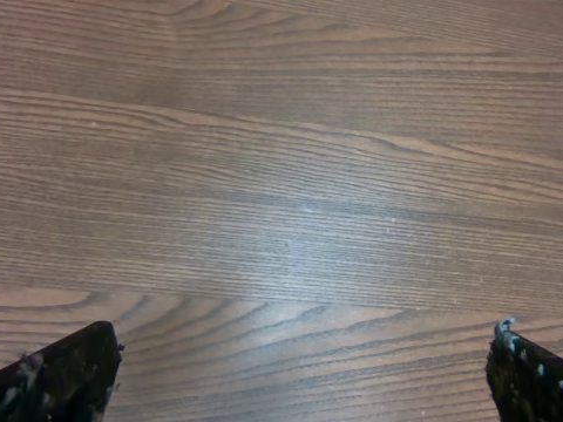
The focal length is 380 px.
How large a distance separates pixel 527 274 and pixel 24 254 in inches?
16.91

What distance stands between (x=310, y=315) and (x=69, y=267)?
19.1 cm

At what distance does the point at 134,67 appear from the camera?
0.349 metres

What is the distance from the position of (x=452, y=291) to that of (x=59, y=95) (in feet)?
1.250

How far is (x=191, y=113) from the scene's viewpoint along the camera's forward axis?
13.56 inches

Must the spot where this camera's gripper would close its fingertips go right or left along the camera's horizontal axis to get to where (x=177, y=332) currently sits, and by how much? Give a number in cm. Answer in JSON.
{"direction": "left", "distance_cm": 8.5}

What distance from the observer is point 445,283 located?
331 millimetres

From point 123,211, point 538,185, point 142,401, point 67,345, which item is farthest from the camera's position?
point 538,185

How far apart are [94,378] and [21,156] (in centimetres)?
29.6

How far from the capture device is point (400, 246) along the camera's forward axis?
33.5cm

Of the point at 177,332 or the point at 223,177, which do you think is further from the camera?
the point at 223,177

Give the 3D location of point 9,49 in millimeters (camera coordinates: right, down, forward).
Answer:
(-231, -138, 341)

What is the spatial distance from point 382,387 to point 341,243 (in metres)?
0.123

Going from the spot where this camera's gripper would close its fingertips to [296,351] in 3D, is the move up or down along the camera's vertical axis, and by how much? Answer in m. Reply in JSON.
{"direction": "down", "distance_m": 0.078}

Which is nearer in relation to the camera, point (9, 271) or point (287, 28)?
point (9, 271)

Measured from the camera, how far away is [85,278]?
302 mm

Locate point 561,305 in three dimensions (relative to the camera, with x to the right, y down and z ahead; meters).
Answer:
(0.264, 0.089, 0.338)

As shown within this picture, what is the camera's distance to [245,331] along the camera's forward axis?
305 mm

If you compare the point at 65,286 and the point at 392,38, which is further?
the point at 392,38

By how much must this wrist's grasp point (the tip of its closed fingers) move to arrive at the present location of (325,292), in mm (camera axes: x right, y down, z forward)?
(31, 34, 223)

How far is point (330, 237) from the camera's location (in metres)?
0.330

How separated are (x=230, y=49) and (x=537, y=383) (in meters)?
0.361

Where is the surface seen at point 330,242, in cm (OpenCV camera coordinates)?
(4.3, 2.7, 32.9)

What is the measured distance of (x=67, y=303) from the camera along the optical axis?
29.7 centimetres

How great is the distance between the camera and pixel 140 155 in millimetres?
330

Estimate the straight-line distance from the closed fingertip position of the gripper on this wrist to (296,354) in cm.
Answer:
22.4

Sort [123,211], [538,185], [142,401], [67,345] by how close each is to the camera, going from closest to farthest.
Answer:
[67,345] → [142,401] → [123,211] → [538,185]
